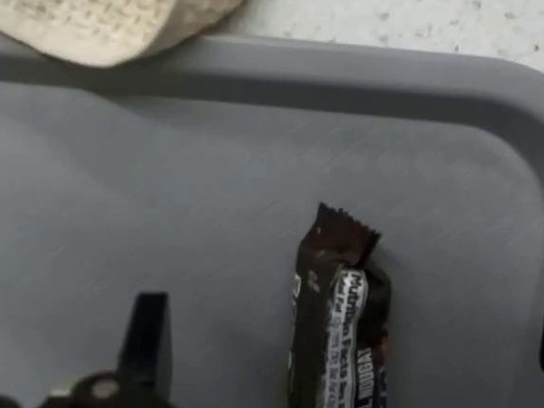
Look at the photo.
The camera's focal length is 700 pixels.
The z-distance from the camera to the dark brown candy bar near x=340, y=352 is 203 millimetres.
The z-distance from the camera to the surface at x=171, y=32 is 177 millimetres.
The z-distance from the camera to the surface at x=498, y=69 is 202 millimetres.
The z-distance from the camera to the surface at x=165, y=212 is 220 millimetres.
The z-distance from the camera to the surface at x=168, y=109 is 213 millimetres.
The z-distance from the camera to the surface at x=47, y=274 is 221 millimetres.
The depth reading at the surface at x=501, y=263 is 233 millimetres.
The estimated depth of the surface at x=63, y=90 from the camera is 208 millimetres.
